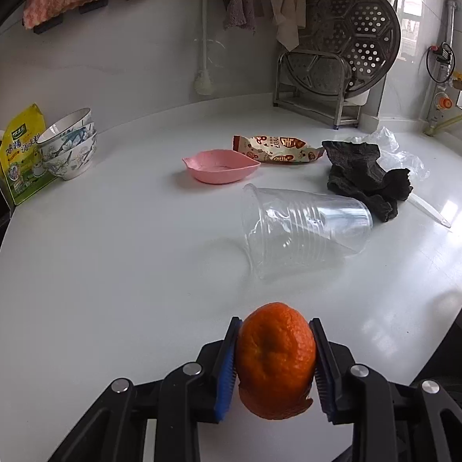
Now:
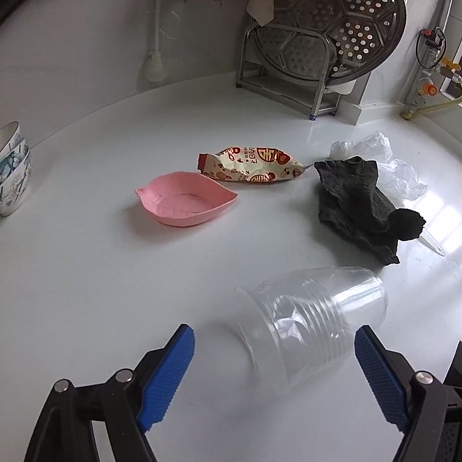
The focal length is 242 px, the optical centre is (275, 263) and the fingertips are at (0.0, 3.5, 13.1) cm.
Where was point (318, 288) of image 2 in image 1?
[309, 199]
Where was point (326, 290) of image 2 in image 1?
[314, 202]
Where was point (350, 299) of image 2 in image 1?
[336, 216]
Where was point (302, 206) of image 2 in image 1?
[314, 179]
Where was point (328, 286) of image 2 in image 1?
[318, 201]
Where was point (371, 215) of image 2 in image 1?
[368, 176]
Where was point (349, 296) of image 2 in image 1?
[336, 214]
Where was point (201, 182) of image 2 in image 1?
[234, 156]
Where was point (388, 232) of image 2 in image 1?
[383, 190]
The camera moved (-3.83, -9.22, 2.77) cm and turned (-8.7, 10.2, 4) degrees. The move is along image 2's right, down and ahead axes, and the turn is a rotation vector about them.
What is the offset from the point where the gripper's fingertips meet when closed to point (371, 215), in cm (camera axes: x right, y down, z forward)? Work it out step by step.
In image 1: (368, 176)
Lens distortion: too large to triangulate
Estimated depth ~ 20.5 cm
Right of the camera ~ 8.8 cm
Down from the camera ~ -4.3 cm
From the fingertips = (right, down, depth) - fingertips = (8.8, -4.3, 20.5) - (0.0, 3.5, 13.1) = (8.8, -7.8, 7.4) cm
Is that point where the fingertips would close? no
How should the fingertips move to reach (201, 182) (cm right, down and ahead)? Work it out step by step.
In image 1: (234, 156)
Lens distortion: too large to triangulate
Estimated depth ~ 22.1 cm
Right of the camera ~ -7.3 cm
Down from the camera ~ -8.0 cm
From the fingertips = (right, down, depth) - fingertips = (-7.3, -8.0, 22.1) - (0.0, 3.5, 13.1) = (-7.3, -11.5, 9.0) cm
Is that point where the fingertips would close? no
